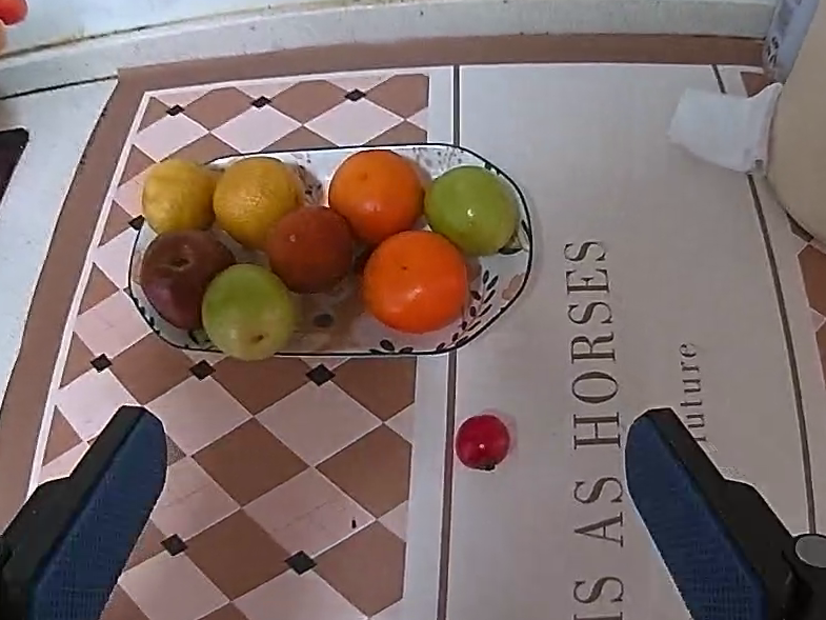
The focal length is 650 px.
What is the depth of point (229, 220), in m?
0.41
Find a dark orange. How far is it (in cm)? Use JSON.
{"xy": [411, 276], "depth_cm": 37.2}
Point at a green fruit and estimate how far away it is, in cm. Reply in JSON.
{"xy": [470, 210], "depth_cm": 39.2}
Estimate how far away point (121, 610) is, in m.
0.34
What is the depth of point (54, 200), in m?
0.52
